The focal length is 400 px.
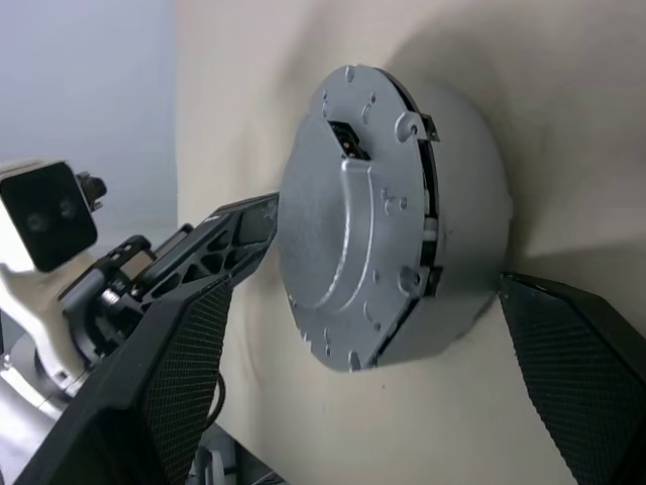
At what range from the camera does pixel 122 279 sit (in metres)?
0.164

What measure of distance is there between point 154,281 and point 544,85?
0.147 m

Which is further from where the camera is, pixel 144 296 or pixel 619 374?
pixel 144 296

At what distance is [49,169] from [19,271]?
0.042 m

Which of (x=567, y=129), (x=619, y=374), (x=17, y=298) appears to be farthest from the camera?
(x=17, y=298)

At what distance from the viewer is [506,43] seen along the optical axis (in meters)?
0.100

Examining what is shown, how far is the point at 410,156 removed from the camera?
0.262 ft

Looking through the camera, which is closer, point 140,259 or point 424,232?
point 424,232

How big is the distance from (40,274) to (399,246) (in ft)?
0.500

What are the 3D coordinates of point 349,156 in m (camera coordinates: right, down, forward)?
(0.008, -0.020, 0.093)

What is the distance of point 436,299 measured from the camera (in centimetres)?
8.5

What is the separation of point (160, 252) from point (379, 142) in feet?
0.415

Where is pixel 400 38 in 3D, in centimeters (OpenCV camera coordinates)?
(2.9, -7.0, 13.7)

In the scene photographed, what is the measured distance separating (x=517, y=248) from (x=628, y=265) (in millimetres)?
23

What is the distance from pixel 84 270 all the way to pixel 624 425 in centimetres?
19.1

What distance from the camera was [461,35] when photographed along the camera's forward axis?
4.43 inches

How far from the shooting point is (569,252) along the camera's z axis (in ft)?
0.293

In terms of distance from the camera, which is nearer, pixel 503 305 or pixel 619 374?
pixel 619 374

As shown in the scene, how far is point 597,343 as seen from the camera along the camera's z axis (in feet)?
0.213

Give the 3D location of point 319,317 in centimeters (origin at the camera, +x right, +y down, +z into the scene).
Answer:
(0.1, 2.1, 11.5)

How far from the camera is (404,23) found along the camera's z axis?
0.440 feet

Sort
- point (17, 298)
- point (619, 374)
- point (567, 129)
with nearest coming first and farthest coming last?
point (619, 374) → point (567, 129) → point (17, 298)

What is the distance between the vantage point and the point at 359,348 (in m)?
0.097
